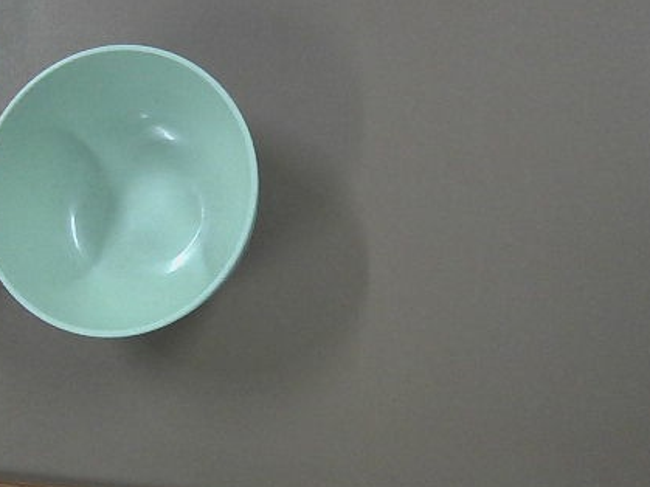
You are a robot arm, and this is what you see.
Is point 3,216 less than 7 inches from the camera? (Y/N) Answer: N
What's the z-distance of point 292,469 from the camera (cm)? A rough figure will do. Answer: 35 centimeters from the camera.
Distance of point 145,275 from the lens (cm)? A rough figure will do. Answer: Point 145,275 sits about 37 centimeters away.
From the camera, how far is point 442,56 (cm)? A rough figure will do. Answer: Roughly 37 centimeters from the viewpoint.
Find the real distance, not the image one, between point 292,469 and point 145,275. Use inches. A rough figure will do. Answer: Estimated: 5 inches.
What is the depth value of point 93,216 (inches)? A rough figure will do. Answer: 15 inches, roughly.
